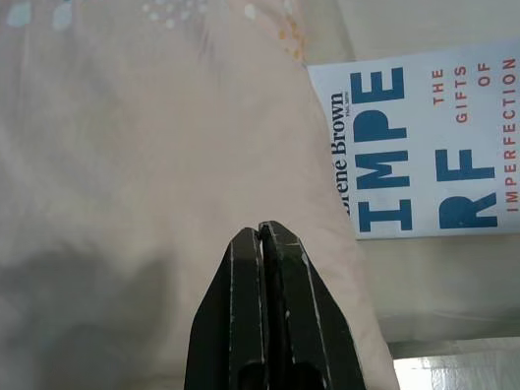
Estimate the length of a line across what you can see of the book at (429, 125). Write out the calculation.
Physical span ≈ 14.6 cm
Endpoints: (426, 53), (435, 235)
Span in pixels = √((435 − 426)² + (235 − 53)²) = 182 px
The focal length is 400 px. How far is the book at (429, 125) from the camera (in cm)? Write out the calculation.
Depth = focal length × physical span / span in pixels = 400 × 14.6 / 182 = 32.1 cm
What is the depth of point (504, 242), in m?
0.31
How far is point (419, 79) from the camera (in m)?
0.32
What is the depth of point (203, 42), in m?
0.28
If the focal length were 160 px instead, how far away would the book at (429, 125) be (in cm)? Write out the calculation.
Depth = focal length × physical span / span in pixels = 160 × 14.6 / 182 = 12.8 cm
